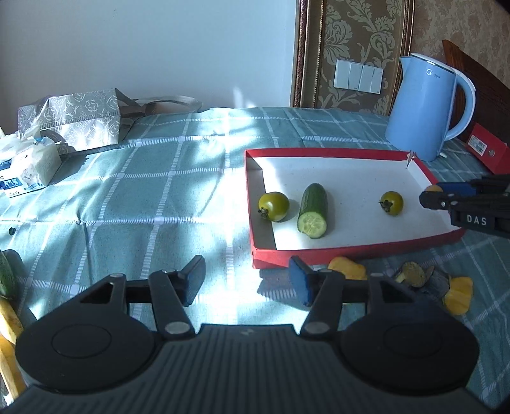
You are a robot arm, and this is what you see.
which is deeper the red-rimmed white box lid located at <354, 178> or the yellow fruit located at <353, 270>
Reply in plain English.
Between the red-rimmed white box lid located at <354, 178> and the yellow fruit located at <353, 270>, the object deeper in the scene is the red-rimmed white box lid.
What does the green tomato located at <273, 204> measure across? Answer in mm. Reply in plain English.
The real width of the green tomato located at <273, 204> is roughly 35 millimeters.
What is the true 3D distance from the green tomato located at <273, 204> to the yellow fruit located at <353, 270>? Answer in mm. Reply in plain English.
In the real scene, the green tomato located at <273, 204> and the yellow fruit located at <353, 270> are separated by 113 millimeters, point to point.
